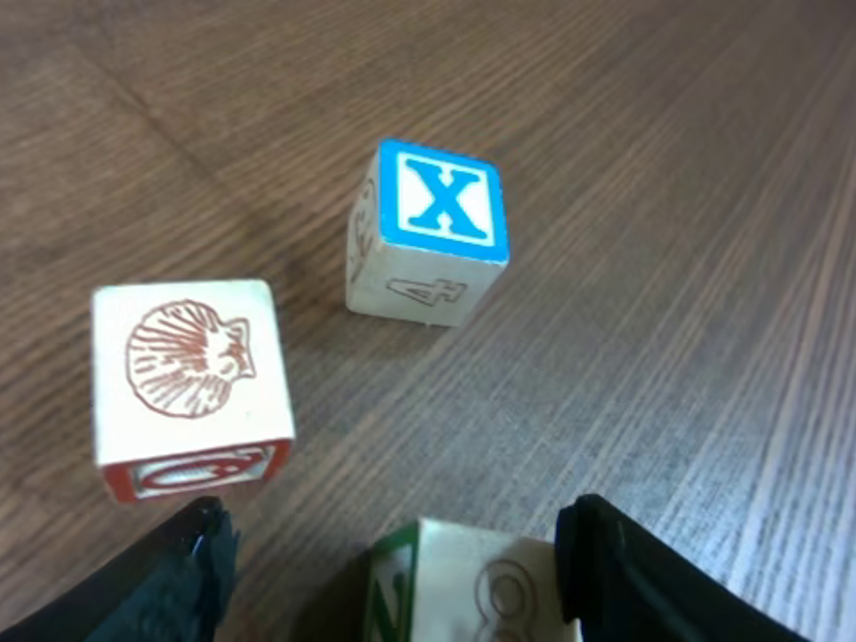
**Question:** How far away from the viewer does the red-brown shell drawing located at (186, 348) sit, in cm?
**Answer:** Seen from the camera, the red-brown shell drawing located at (186, 348) lies at a depth of 9.5 cm.

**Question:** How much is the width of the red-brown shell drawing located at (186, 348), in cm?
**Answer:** The width of the red-brown shell drawing located at (186, 348) is 1.9 cm.

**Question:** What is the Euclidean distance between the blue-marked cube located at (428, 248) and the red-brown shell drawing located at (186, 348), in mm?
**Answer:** The segment joining the blue-marked cube located at (428, 248) and the red-brown shell drawing located at (186, 348) has a length of 52 mm.

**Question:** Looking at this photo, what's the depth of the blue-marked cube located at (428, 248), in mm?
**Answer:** The distance from the camera to the blue-marked cube located at (428, 248) is 121 mm.

